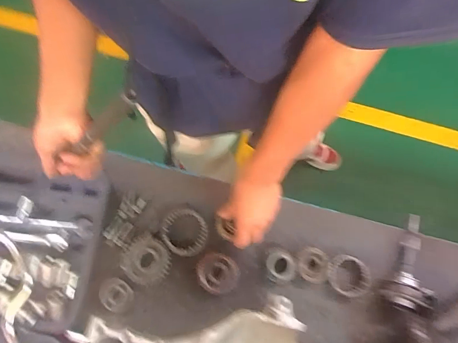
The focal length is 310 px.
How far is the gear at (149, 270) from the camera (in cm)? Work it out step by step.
Edge pixels: (163, 244), (129, 278)
Actual span: about 8.8 cm
Span in pixels = sqrt((163 - 129)^2 + (278 - 244)^2) = 48 px
Depth = focal length * actual span / span in pixels = 310 * 8.8 / 48 = 56.8 cm
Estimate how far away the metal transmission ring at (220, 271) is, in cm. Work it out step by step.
Edge pixels: (196, 273), (240, 273)
Actual span: about 8.0 cm
Span in pixels = 240 - 196 = 44 px
Depth = focal length * actual span / span in pixels = 310 * 8.0 / 44 = 56.4 cm
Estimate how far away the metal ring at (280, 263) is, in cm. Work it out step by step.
Edge pixels: (278, 247), (278, 283)
Actual span: about 6.4 cm
Span in pixels = 283 - 247 = 36 px
Depth = focal length * actual span / span in pixels = 310 * 6.4 / 36 = 55.1 cm
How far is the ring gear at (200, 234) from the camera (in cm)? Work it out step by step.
Edge pixels: (184, 206), (184, 256)
Actual span: about 9.3 cm
Span in pixels = 256 - 206 = 50 px
Depth = focal length * actual span / span in pixels = 310 * 9.3 / 50 = 57.7 cm
